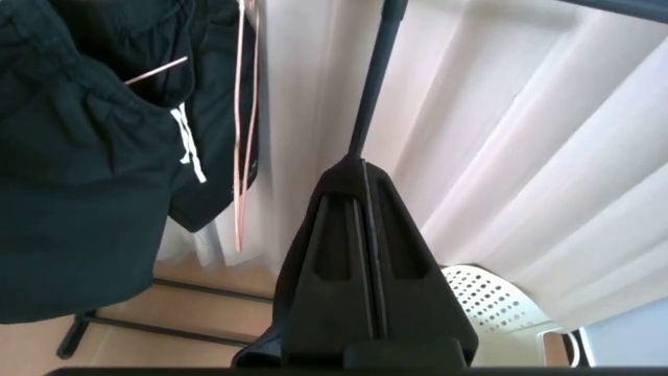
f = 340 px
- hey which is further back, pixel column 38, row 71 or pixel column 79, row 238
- Pixel column 79, row 238
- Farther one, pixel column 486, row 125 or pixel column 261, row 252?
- Pixel column 261, row 252
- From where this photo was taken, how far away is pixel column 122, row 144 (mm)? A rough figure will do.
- About 454 mm
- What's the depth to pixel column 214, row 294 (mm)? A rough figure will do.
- About 1292 mm
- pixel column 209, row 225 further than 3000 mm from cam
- No
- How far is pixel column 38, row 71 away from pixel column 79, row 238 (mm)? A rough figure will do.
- About 253 mm
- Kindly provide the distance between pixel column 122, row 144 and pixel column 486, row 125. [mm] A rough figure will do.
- About 612 mm
